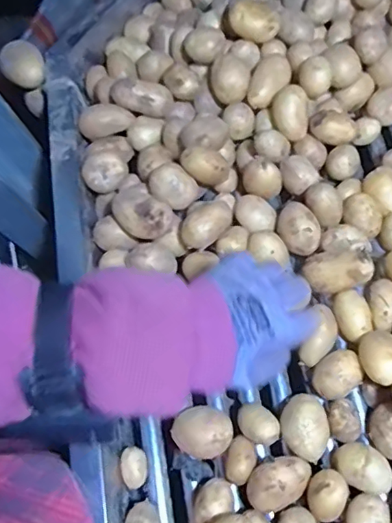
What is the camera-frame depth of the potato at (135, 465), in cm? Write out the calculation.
Edges: (132, 446), (135, 490)
Physical span parallel to the image plane: about 3.7 cm
Span in the image = sqrt((135 - 132)^2 + (490 - 446)^2) = 44 px
Focal length: about 510 px
Depth = focal length * physical span / span in the image = 510 * 3.7 / 44 = 42.9 cm
